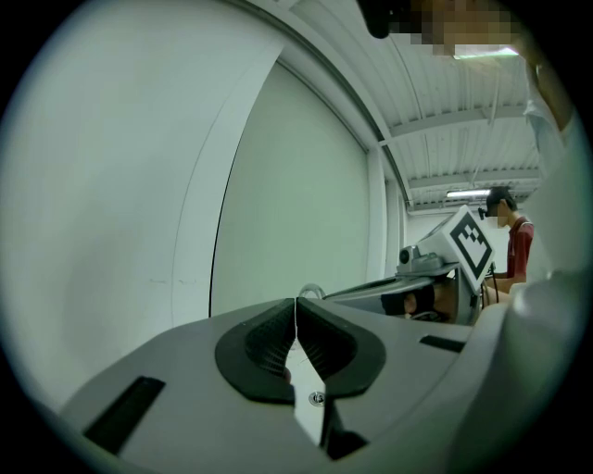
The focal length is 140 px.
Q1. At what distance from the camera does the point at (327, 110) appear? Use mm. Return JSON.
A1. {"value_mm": 1093}

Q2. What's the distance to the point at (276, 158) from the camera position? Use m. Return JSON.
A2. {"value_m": 0.653}

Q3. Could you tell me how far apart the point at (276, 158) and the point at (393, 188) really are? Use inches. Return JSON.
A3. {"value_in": 119.5}

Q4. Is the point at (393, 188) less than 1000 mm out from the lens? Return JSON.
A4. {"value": false}

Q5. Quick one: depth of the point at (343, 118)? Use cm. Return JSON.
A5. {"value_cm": 128.8}

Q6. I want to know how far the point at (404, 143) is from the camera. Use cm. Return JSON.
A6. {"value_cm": 196.3}

